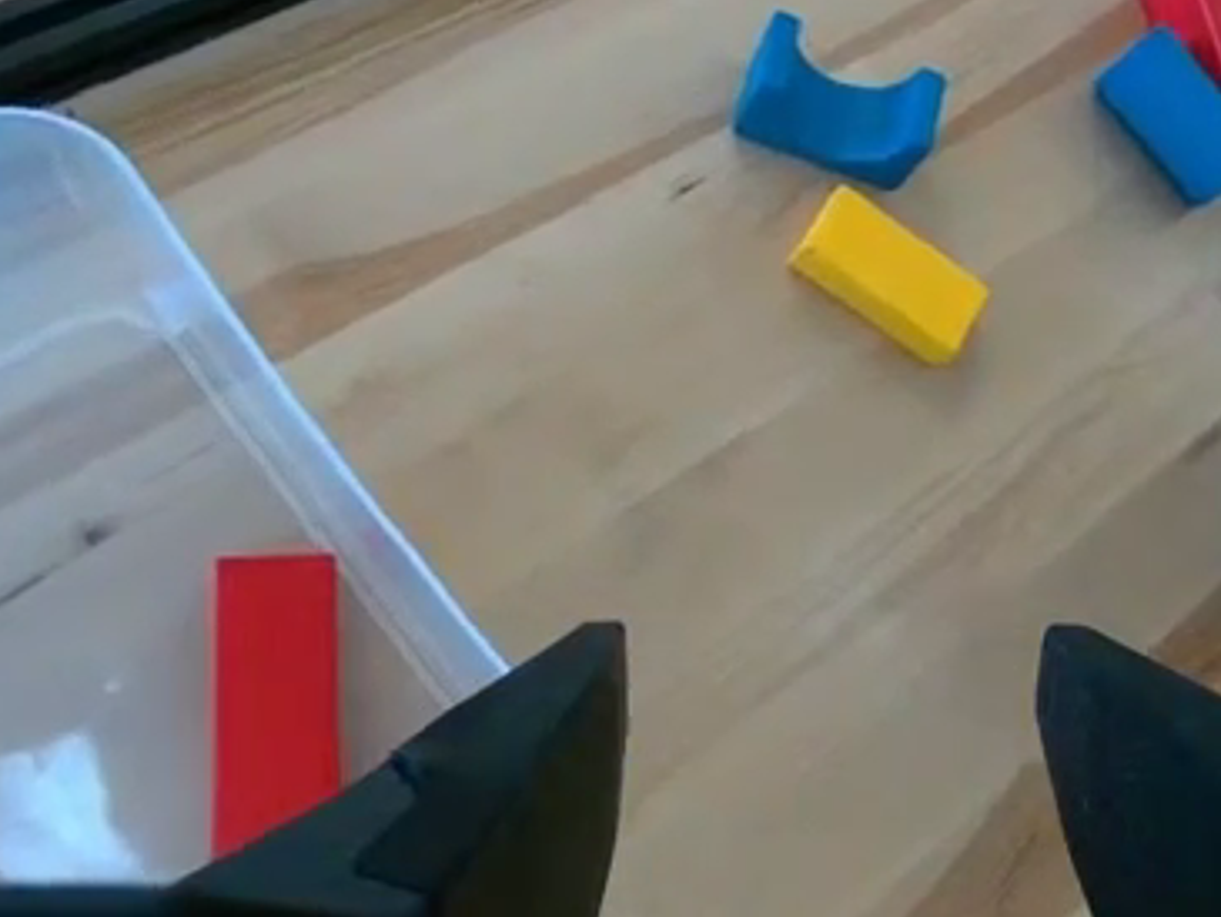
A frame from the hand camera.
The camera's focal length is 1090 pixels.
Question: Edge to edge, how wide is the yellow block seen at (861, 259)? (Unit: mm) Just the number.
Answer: 31

